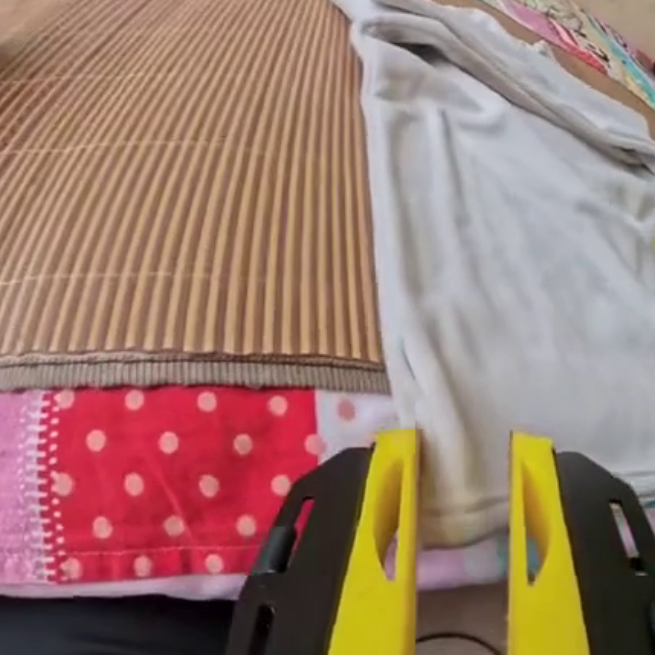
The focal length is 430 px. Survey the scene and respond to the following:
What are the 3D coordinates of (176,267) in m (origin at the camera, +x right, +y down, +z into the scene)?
(-0.093, -0.038, 0.268)

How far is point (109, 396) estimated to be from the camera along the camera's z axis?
0.220 m

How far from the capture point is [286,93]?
40.2 centimetres

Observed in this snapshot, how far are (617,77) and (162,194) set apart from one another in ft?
4.511

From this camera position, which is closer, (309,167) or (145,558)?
(145,558)

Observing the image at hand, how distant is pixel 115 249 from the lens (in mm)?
267

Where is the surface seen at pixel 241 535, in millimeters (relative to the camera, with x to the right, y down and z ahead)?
(-51, 105, 215)

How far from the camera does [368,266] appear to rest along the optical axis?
30.1 centimetres

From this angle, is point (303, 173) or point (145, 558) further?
point (303, 173)

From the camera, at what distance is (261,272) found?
27.8cm

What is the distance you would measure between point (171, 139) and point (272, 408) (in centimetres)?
23.5

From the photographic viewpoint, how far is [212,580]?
209mm

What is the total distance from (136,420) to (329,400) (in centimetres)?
10.5

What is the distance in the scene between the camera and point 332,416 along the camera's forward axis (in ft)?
0.793

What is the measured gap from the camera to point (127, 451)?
21.1 cm

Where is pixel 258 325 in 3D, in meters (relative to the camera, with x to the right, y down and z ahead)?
(-0.040, -0.002, 0.256)

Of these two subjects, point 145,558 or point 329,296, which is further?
point 329,296

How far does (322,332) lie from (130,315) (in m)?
0.112

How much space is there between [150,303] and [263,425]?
0.320 feet

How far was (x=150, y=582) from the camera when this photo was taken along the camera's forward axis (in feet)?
0.651

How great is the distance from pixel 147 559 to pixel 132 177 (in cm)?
24.7
